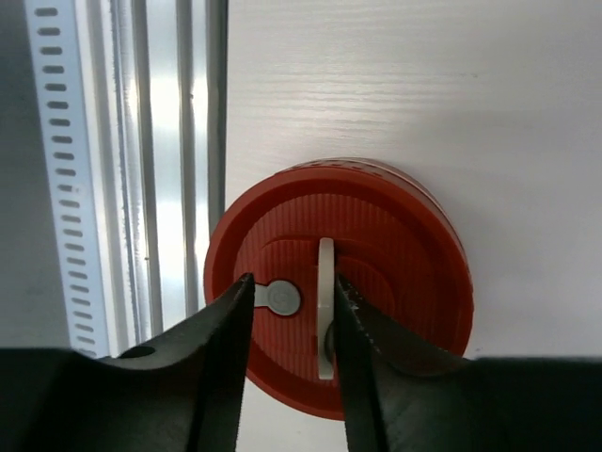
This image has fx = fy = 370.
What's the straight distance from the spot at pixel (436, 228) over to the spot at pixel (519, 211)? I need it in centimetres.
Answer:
7.5
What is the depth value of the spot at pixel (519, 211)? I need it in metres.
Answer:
0.179
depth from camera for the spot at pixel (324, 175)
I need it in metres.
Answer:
0.139
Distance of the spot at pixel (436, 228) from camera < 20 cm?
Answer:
yes
